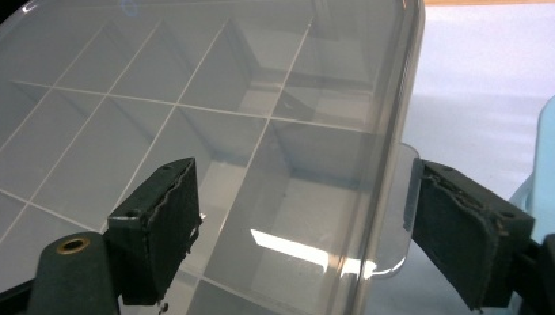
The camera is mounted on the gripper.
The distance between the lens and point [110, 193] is 19.8 cm.
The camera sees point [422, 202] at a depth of 8.4 cm.
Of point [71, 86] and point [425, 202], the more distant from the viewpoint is point [71, 86].
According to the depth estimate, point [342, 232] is 16.4 cm from the camera.
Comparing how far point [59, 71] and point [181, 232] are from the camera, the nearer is point [181, 232].
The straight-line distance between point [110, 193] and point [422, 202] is 19.2 cm.
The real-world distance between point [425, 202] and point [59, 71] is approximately 28.0 cm.
